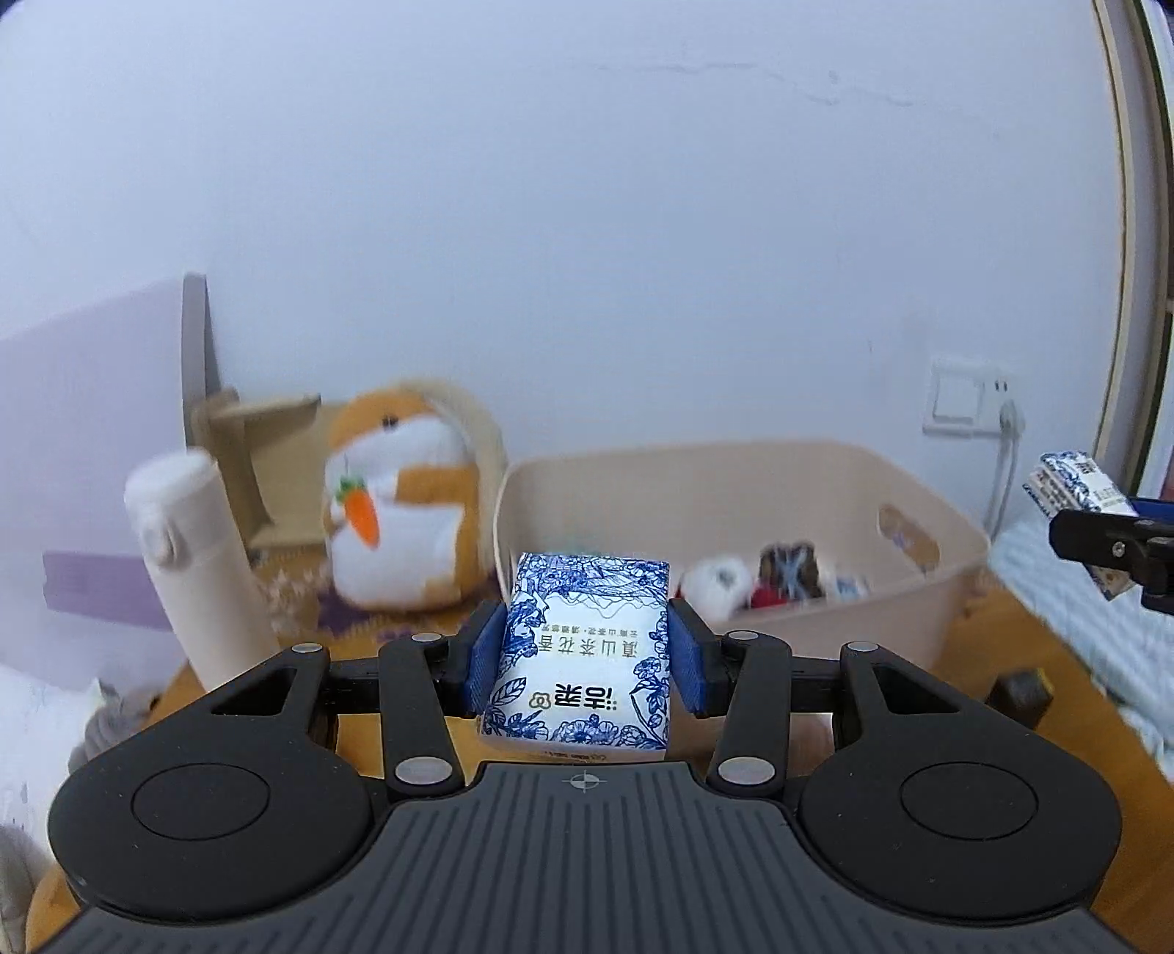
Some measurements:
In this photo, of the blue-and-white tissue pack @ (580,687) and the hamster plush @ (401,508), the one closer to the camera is the blue-and-white tissue pack.
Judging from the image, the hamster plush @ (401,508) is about 17 centimeters long.
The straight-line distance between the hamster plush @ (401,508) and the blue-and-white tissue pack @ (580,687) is 28 centimeters.
